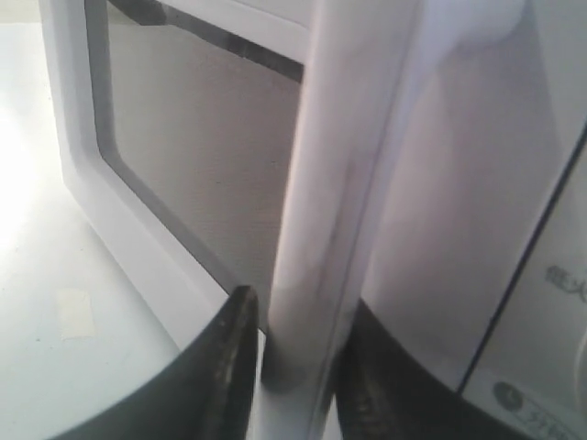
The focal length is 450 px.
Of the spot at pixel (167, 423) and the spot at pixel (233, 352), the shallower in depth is the spot at pixel (167, 423).
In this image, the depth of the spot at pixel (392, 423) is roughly 0.063 metres.
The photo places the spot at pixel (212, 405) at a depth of 0.067 metres.
